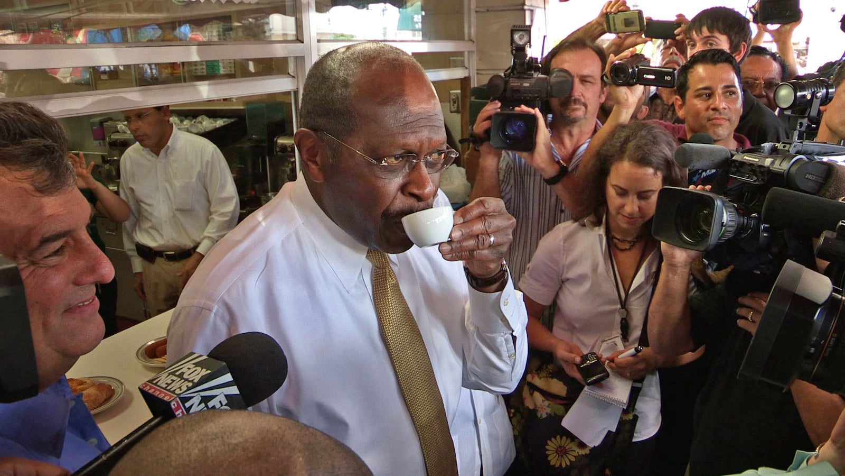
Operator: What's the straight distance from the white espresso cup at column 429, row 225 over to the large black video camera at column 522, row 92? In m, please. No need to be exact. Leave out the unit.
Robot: 0.94
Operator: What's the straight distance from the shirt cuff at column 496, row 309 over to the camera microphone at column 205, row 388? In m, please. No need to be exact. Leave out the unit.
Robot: 0.56
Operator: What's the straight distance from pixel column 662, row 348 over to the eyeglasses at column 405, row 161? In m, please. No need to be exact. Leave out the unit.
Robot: 0.71
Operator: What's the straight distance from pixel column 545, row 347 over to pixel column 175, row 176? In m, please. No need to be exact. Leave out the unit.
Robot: 1.38
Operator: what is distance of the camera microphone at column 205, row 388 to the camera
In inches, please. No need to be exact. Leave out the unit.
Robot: 27
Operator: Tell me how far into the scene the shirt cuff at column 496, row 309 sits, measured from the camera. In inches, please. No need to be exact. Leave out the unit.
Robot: 46
